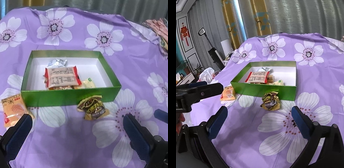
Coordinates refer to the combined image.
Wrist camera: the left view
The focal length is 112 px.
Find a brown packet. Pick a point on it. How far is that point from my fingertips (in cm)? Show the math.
Where the fingertips would meet: at (77, 111), depth: about 13.1 cm
Brown packet: at (93, 106), depth: about 26.5 cm
Forward = object depth - fingertip depth = 26.5 - 13.1 = 13.4 cm
Right of the fingertips: about 3.7 cm
Down from the fingertips: about 2.4 cm
Total distance = sqrt(forward^2 + right^2 + down^2) = sqrt(13.4^2 + 3.7^2 + 2.4^2) = 14.1 cm
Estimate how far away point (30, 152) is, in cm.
19.5
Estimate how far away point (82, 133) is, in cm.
25.3
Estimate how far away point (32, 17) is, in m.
0.51
